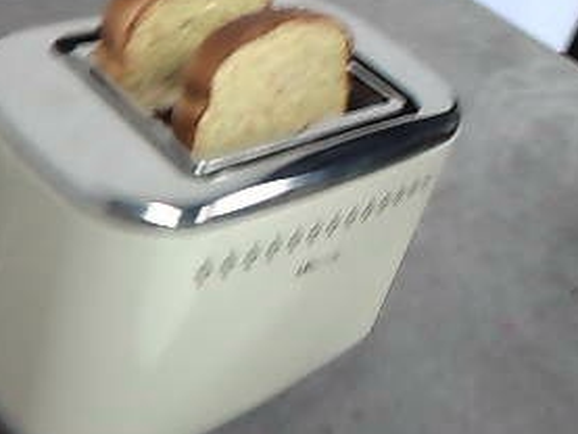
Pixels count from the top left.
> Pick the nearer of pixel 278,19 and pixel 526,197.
Pixel 278,19.
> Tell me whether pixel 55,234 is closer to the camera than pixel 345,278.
Yep.
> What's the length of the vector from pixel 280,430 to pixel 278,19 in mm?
243 mm.
